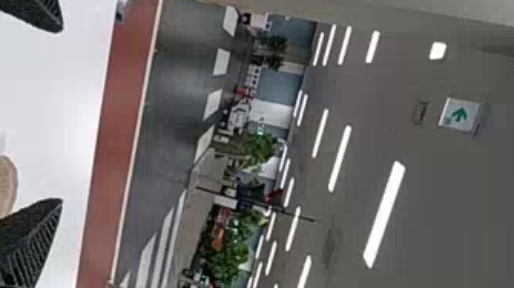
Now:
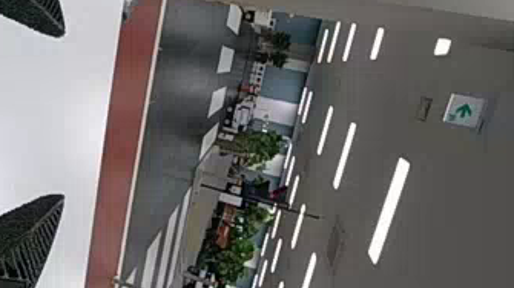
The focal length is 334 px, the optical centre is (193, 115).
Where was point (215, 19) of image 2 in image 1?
[211, 21]
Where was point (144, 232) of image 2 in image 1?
[139, 235]
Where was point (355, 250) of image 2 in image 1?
[350, 254]
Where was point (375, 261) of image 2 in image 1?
[370, 264]
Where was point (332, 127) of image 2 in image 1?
[327, 130]
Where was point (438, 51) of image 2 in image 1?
[433, 55]
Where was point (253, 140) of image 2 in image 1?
[249, 142]
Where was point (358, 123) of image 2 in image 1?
[353, 126]
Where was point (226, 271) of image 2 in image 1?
[220, 275]
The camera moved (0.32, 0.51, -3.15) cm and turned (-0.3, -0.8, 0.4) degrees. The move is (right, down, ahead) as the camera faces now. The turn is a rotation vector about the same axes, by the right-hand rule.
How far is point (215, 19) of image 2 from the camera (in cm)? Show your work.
Match in image 1: (211, 21)
Lens distortion: small
Corrected for the turn = (211, 21) rotated by (0.3, 0.8, -0.4) degrees = (215, 19)
Parallax in x = 215 - 215 = 0 px, too small to triangulate
Depth by eye ≈ 539.1 cm
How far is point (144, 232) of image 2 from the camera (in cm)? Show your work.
Match in image 1: (139, 235)
Lens distortion: small
Corrected for the turn = (139, 235) rotated by (0.3, 0.8, -0.4) degrees = (145, 233)
Parallax in x = 145 - 144 = 1 px, too small to triangulate
Depth by eye ≈ 421.0 cm
